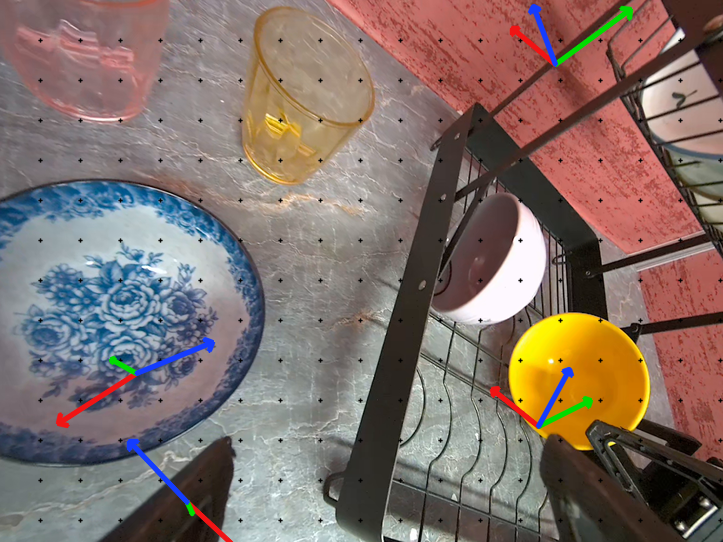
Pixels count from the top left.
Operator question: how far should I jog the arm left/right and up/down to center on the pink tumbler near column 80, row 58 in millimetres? 151 millimeters to the left and 109 millimeters up to line up with the pink tumbler near column 80, row 58.
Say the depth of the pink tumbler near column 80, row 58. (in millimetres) I'd say 156 millimeters.
